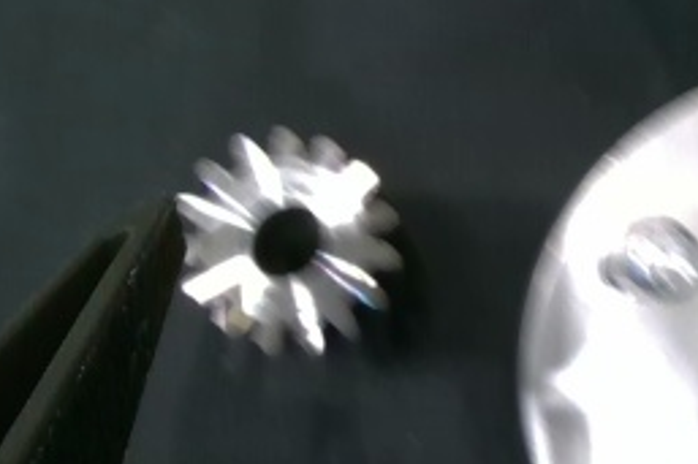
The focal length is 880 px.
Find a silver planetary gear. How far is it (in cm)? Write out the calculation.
Position in the image: (289, 218)
Edges: (282, 128), (296, 339)
Apparent span = sqrt((296 - 282)**2 + (339 - 128)**2) = 211 px
Physical span ~ 4.2 cm
Depth = focal length * physical span / apparent span = 880 * 4.2 / 211 = 17.5 cm
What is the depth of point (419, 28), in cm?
19.5
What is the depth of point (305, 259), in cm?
17.2
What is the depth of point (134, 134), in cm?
19.1
